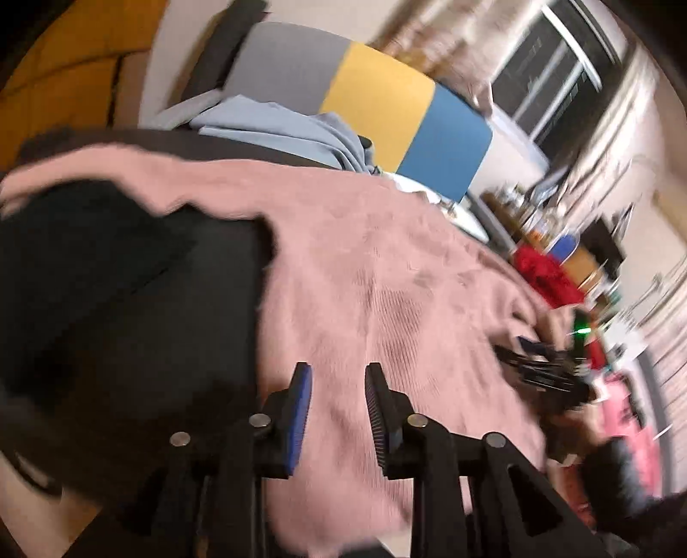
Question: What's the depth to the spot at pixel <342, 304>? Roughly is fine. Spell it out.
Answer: two hundred twenty-nine millimetres

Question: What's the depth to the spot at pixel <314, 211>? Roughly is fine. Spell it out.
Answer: three hundred eleven millimetres

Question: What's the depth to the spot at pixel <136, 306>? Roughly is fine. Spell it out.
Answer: one hundred fifty-nine millimetres

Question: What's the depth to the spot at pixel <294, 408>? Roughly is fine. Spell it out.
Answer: eighty-seven millimetres

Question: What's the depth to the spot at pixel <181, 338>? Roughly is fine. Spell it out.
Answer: one hundred sixty-eight millimetres

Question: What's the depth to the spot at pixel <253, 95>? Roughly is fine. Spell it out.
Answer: six hundred seventy-three millimetres

